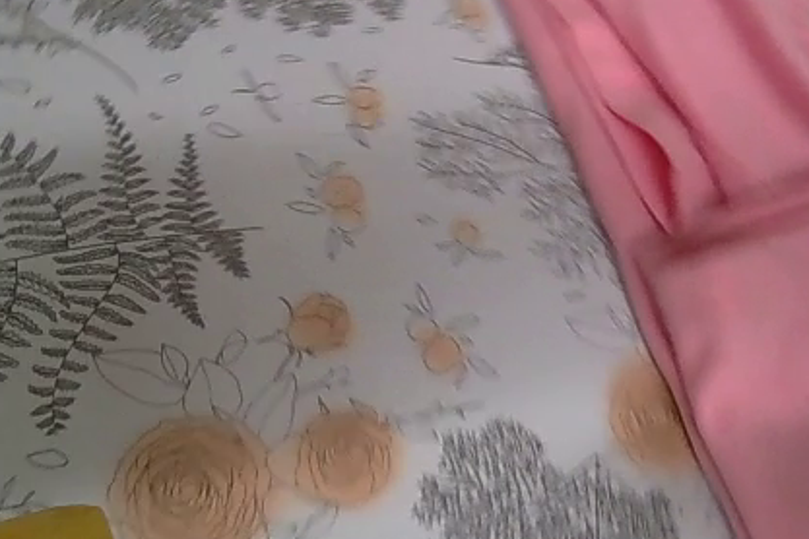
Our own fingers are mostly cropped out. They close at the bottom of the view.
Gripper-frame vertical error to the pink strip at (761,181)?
2.5 cm down
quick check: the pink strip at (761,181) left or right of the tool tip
right
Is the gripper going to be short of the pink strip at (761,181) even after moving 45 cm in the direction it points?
no
